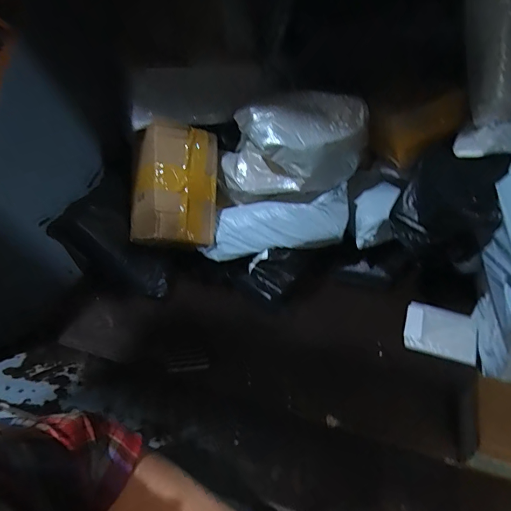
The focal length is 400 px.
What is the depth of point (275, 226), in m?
0.761
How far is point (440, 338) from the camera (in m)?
0.792
